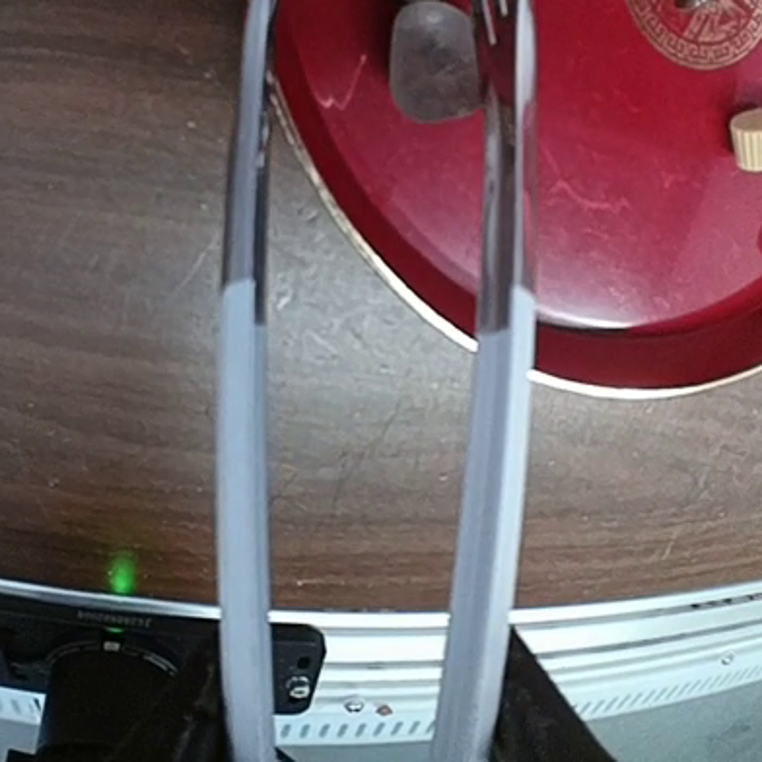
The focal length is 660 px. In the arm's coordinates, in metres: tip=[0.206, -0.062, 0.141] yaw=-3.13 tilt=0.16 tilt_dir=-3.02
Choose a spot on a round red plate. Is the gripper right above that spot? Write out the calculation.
Round red plate: at (667, 294)
Where the gripper would land: (297, 313)
Offset right in the picture ≈ 0.141 m
Offset up in the picture ≈ 0.000 m
Picture right, in the arm's axes = (cos(yaw), sin(yaw)) = (cos(-3.13), sin(-3.13)) = (-1.000, -0.012)
Picture up, in the arm's axes = (-sin(yaw), cos(yaw)) = (0.012, -1.000)
Move = offset right × picture right + offset up × picture up = 0.141 × (-1.000, -0.012) + 0.000 × (0.012, -1.000) = (-0.141, -0.002) m
Target = tip + move = (0.206, -0.062) + (-0.141, -0.002) = (0.065, -0.064) m
Distance to move = √((-0.141)² + (-0.002)²) = 0.141 m
Lined up (within 0.02 m)? 0.141 ≥ 0.02, so no
